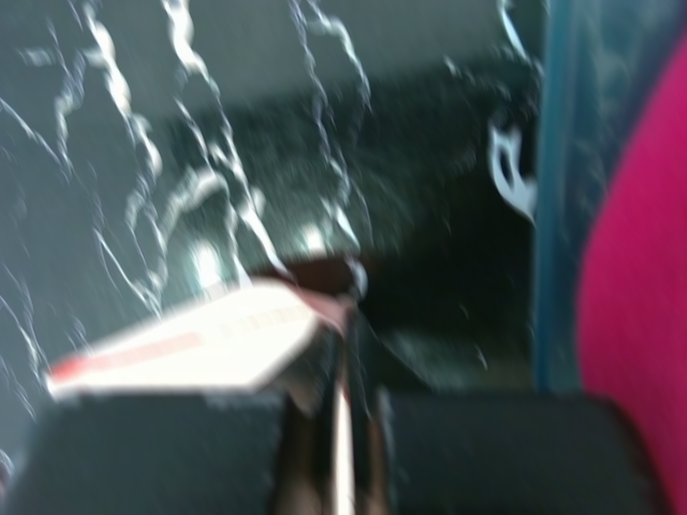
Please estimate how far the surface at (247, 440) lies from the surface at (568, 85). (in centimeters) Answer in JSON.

{"value_cm": 12.0}

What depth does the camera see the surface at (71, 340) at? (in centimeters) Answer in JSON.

{"value_cm": 20.1}

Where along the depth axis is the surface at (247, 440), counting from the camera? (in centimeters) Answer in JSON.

{"value_cm": 3.2}

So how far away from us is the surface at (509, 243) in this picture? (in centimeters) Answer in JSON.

{"value_cm": 12.8}

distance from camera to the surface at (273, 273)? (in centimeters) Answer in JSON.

{"value_cm": 15.6}

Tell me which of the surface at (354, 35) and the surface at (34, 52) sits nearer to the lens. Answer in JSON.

{"value": "surface at (354, 35)"}

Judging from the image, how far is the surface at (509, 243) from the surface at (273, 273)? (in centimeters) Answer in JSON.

{"value_cm": 8.2}

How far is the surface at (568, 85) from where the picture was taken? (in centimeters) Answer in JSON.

{"value_cm": 11.1}

